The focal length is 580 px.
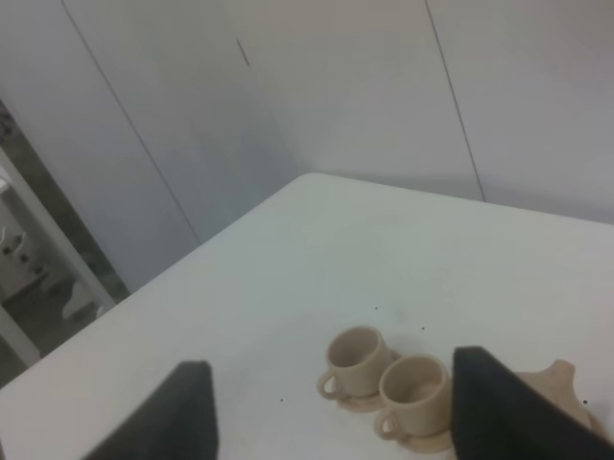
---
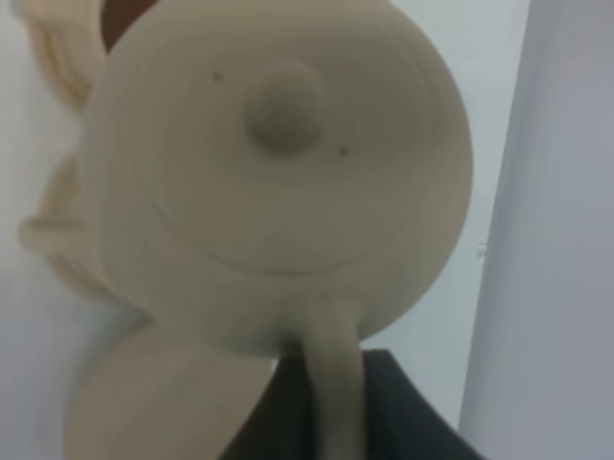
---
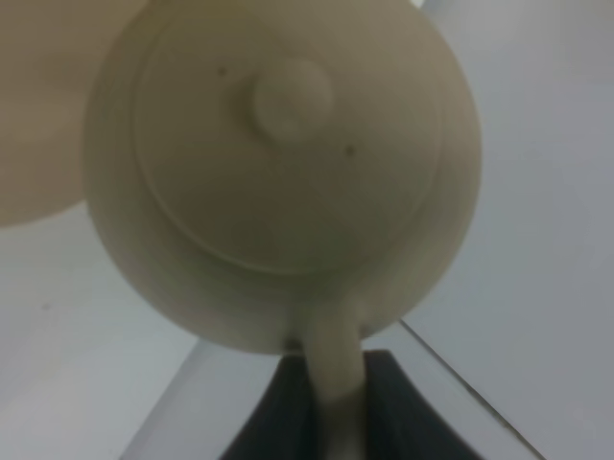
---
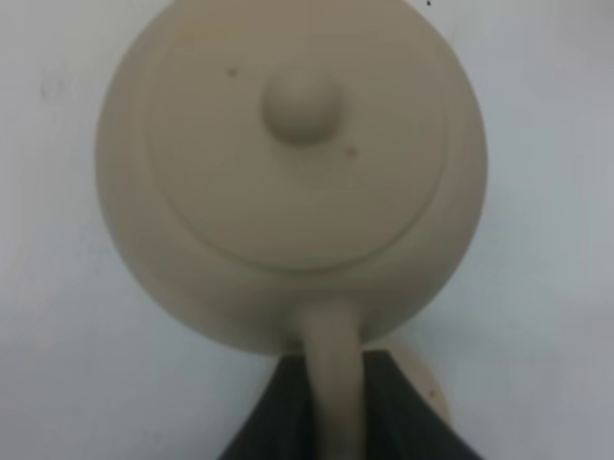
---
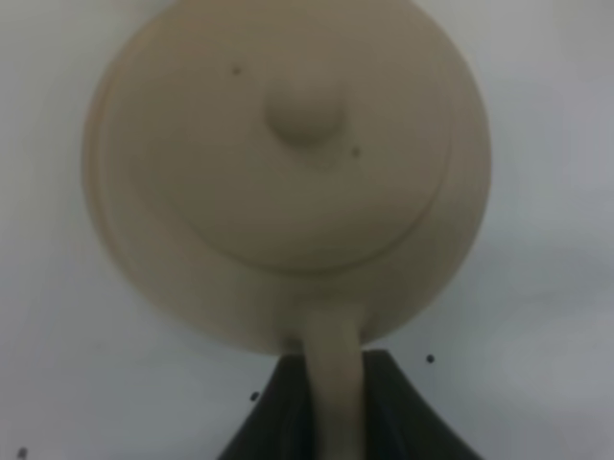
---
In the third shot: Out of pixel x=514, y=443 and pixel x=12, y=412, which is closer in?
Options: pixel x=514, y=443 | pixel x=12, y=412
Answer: pixel x=12, y=412
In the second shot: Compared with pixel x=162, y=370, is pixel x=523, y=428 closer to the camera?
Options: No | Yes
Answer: No
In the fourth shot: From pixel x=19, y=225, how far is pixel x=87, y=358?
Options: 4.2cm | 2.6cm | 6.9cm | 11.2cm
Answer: 6.9cm
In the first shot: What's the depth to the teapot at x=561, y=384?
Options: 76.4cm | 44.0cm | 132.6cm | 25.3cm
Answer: 44.0cm
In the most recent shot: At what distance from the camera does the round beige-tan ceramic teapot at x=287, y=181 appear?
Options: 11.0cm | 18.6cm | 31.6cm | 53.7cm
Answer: 18.6cm
